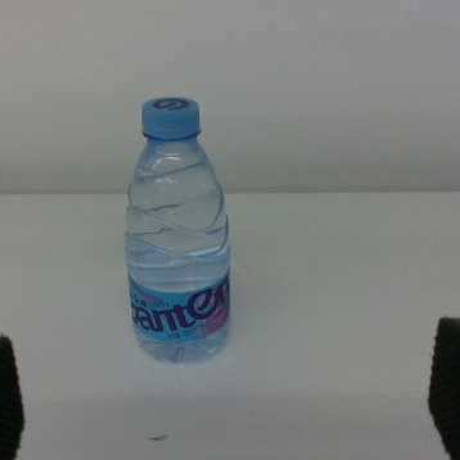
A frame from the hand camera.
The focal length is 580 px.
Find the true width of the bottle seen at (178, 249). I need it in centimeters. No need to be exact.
6cm

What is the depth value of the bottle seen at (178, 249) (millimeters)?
318mm

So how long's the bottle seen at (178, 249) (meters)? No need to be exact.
0.16m

